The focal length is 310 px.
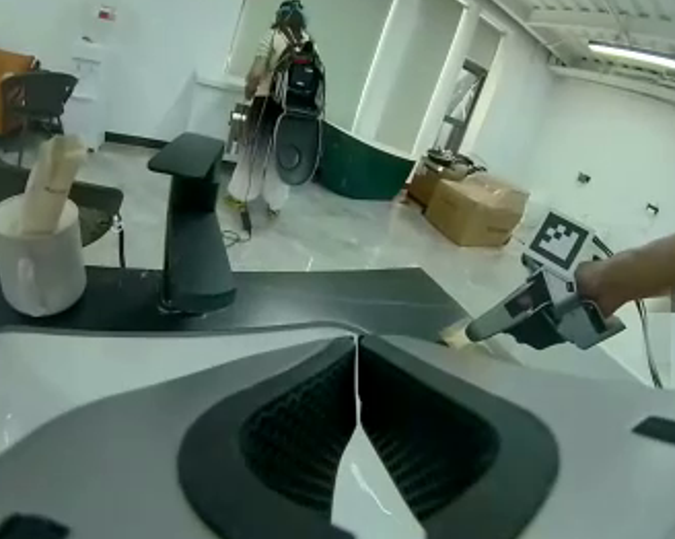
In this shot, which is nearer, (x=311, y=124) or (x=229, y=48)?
(x=311, y=124)

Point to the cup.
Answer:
(38,256)

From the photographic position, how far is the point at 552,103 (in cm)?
402.4

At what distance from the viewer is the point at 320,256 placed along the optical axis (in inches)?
78.09

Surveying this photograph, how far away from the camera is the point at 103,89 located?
1890 millimetres

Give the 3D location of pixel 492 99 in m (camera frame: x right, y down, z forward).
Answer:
(2.228, -2.316, 3.648)

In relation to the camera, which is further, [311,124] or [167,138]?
[167,138]

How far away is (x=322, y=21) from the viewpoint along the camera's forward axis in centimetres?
243.1

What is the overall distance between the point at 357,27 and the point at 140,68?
2181mm

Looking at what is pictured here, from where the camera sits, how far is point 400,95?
10.726 feet

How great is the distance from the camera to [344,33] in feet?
8.507

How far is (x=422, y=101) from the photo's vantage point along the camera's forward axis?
3436mm

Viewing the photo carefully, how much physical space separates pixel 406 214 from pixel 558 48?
376.8 centimetres

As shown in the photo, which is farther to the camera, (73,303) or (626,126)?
(626,126)

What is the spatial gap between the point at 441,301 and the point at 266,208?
1.959 m

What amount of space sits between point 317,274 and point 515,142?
5209 mm

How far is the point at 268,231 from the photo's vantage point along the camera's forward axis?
80.16 inches

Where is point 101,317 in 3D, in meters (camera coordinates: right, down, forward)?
(-0.241, 0.061, 0.288)
